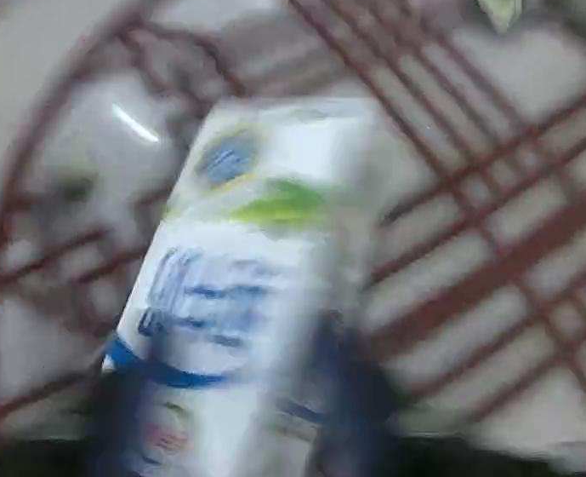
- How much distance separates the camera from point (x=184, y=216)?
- 144 millimetres
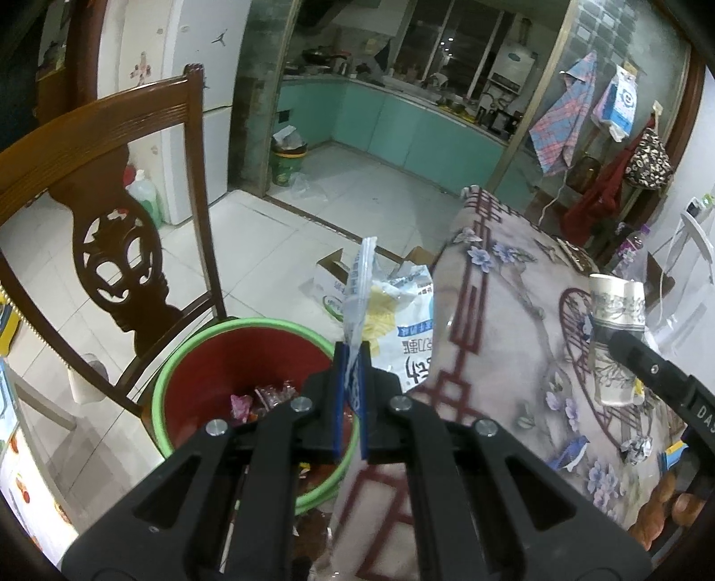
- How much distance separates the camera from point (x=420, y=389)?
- 254 millimetres
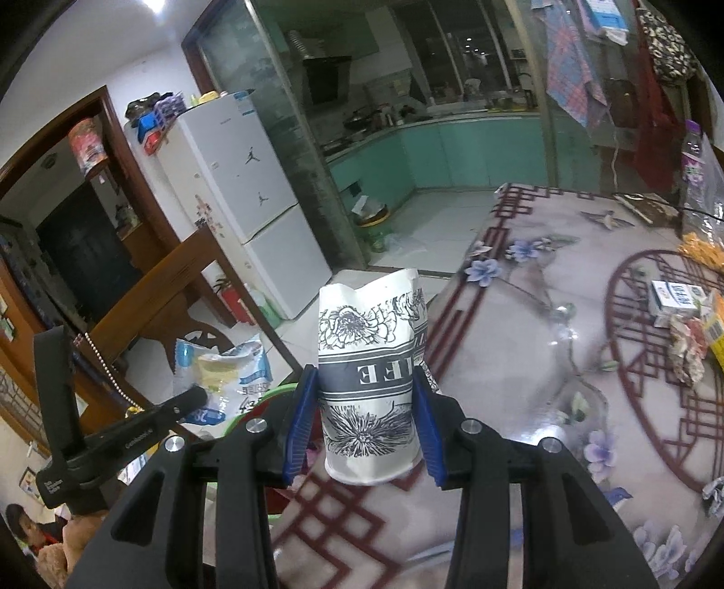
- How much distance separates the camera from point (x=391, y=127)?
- 2363 millimetres
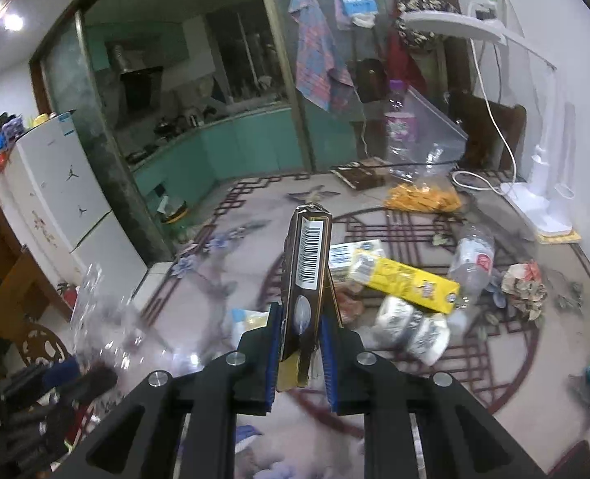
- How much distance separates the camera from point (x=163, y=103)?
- 2528 millimetres
